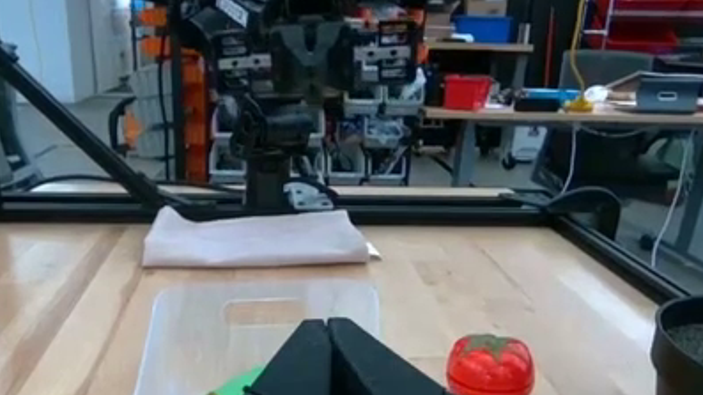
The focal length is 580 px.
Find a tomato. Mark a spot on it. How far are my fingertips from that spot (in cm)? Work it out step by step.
Where the fingertips would meet: pixel (324, 340), depth ≈ 10.9 cm
Tomato: pixel (491, 362), depth ≈ 35.7 cm
Ahead = object depth - fingertip depth = 35.7 - 10.9 = 24.8 cm
Right of the fingertips ≈ 12.8 cm
Down from the fingertips ≈ 5.6 cm
Total distance = √(ahead² + right² + down²) = √(24.8² + 12.8² + 5.6²) = 28.5 cm
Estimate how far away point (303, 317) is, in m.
0.49
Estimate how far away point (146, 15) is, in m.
2.38
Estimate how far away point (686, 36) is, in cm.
354.2
